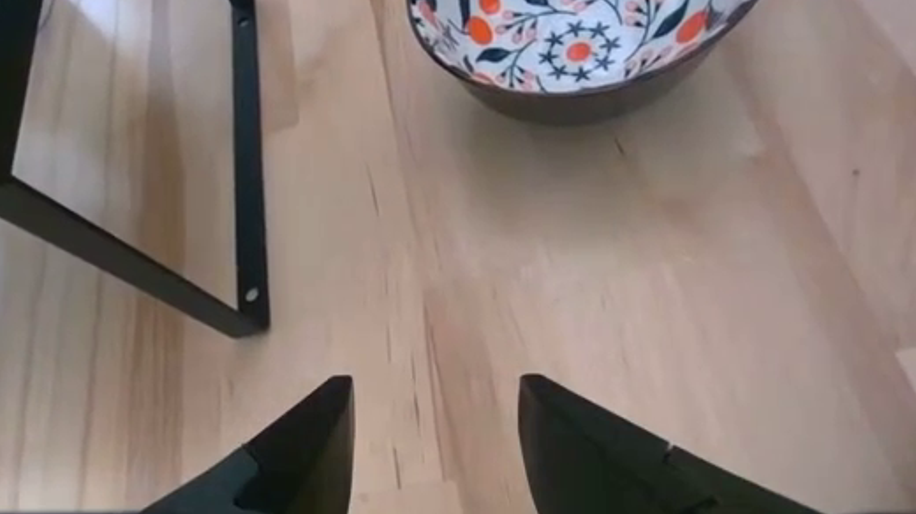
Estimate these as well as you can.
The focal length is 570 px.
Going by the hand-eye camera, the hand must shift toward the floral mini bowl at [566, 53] up.
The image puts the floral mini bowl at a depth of 23 cm.
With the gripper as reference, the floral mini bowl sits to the right.
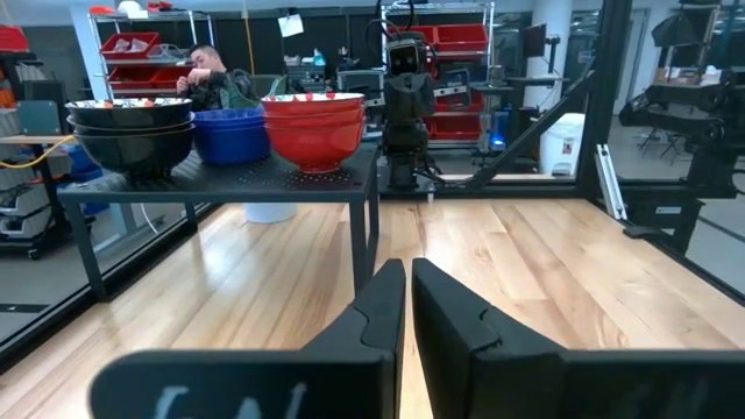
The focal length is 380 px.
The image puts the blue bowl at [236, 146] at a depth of 48 cm.
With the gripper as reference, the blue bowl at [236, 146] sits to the left.
